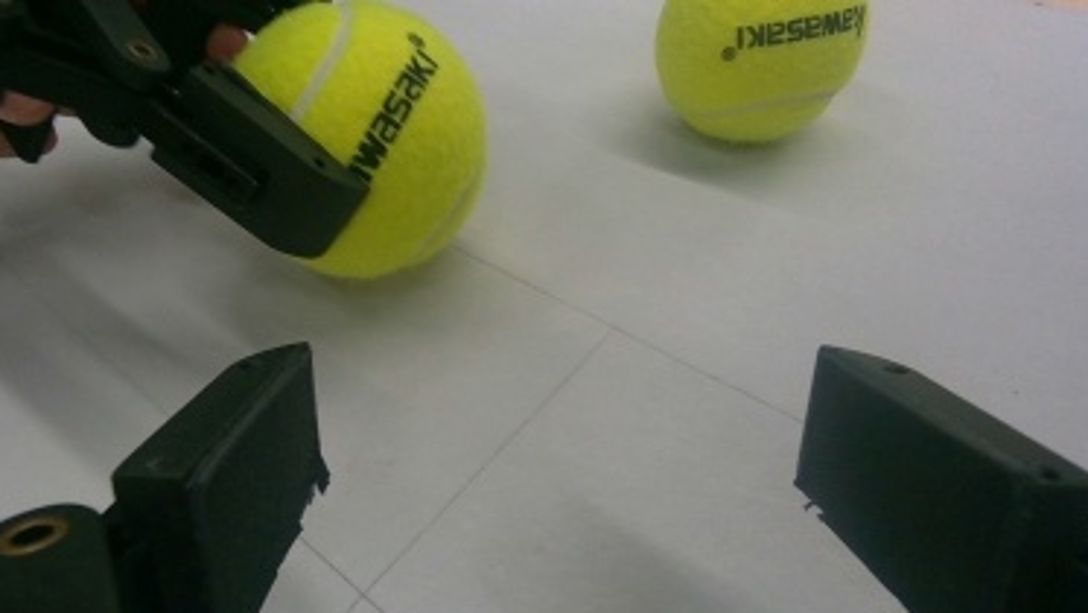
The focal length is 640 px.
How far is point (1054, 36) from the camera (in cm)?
28.2
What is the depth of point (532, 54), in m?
0.289
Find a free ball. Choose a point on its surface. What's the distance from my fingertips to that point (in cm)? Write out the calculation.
Where the fingertips would meet: pixel (550, 386), depth ≈ 11.2 cm
Free ball: pixel (759, 56), depth ≈ 19.0 cm
Forward = object depth − fingertip depth = 19.0 − 11.2 = 7.8 cm
Right of the fingertips ≈ 6.9 cm
Down from the fingertips ≈ -9.5 cm
Distance = √(forward² + right² + down²) = √(7.8² + 6.9² + (-9.5)²) = 14.1 cm
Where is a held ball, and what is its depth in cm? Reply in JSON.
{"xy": [386, 132], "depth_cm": 14.2}
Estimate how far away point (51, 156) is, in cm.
24.6
